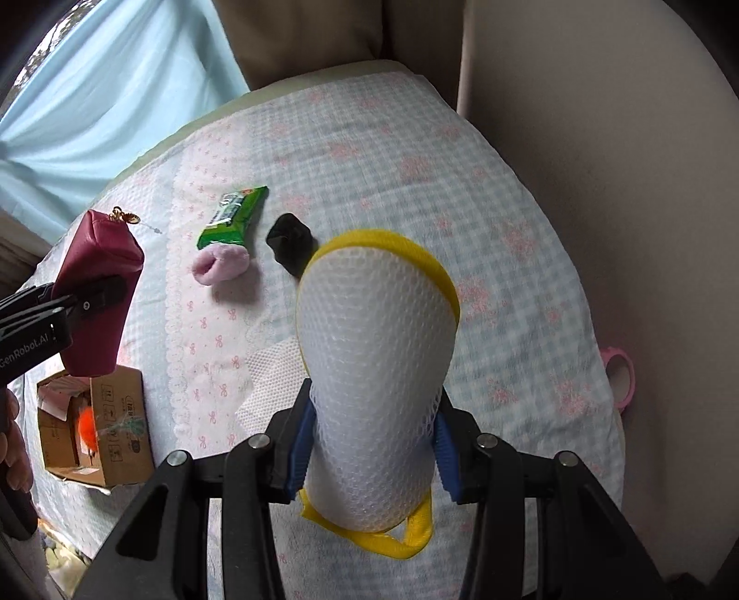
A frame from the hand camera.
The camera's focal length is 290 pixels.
Who's closer to the camera, the point at (x=275, y=99) or the fluffy pink scrunchie at (x=221, y=264)?
=> The fluffy pink scrunchie at (x=221, y=264).
I need to know: is the point at (x=413, y=440) nearer the camera than the pale blue checked spread at (x=462, y=194) is? Yes or no?
=> Yes.
What is the distance between the camera and the black scrunchie at (x=291, y=243)?
=> 293 mm.
If you measured from the camera, would the point at (x=389, y=444) or the beige padded headboard at (x=578, y=139) be closer?
=> The point at (x=389, y=444).
how much deeper in the frame is the point at (x=195, y=226) than the point at (x=500, y=509)
=> 329 mm.
I need to know: is the point at (x=227, y=388) over 560 mm from the camera? Yes or no?
=> No.
Is the point at (x=574, y=268) more than 400 mm from where the picture was taken? Yes or no?
=> No.
